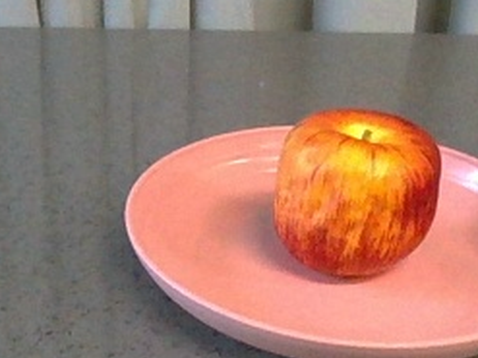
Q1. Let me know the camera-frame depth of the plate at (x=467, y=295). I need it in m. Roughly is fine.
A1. ~0.33 meters

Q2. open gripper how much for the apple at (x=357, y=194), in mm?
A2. ~66 millimeters

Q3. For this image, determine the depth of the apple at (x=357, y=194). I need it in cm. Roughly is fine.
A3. ~30 centimeters

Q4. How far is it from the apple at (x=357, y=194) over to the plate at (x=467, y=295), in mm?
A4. ~72 millimeters

